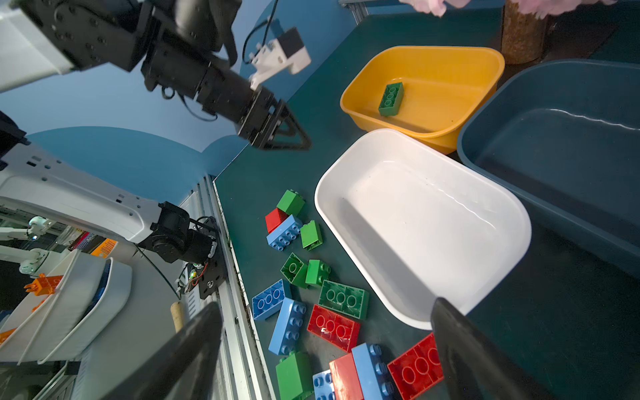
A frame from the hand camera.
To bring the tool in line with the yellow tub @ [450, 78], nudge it right.
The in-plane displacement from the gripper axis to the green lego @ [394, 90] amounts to 14.8 cm right and 4.1 cm up.
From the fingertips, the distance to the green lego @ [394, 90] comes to 43.6 cm.
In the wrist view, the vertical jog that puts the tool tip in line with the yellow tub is 6.4 cm up.
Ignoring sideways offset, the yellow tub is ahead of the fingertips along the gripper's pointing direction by 36.6 cm.
